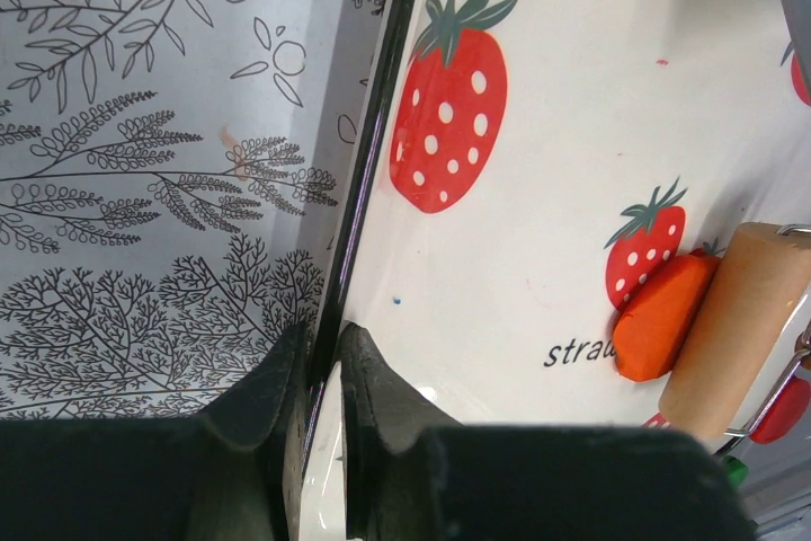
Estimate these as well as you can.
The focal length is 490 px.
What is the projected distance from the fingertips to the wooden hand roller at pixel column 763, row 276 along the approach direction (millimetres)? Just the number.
52

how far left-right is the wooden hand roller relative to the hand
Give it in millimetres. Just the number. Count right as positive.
+188

